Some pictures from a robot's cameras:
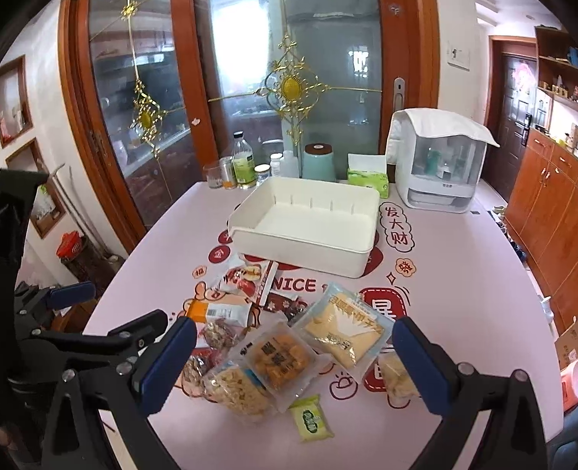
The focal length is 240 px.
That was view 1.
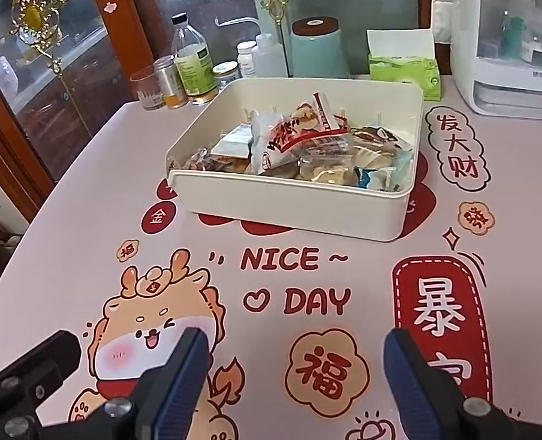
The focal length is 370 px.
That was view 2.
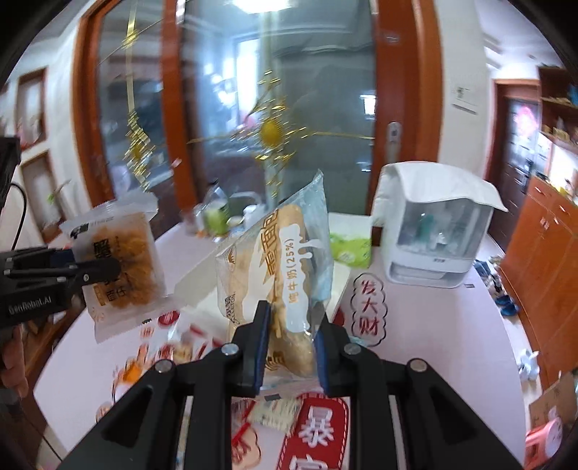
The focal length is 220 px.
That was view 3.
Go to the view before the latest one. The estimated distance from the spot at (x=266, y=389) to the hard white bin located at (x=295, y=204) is 200 millimetres.
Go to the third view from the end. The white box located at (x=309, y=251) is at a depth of 442 millimetres.
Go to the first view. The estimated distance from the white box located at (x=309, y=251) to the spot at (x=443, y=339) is 308 millimetres.
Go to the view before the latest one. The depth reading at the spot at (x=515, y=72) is 449 millimetres.
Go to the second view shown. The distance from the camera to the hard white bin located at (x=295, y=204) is 409 millimetres.
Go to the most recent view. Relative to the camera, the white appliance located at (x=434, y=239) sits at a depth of 431 millimetres.
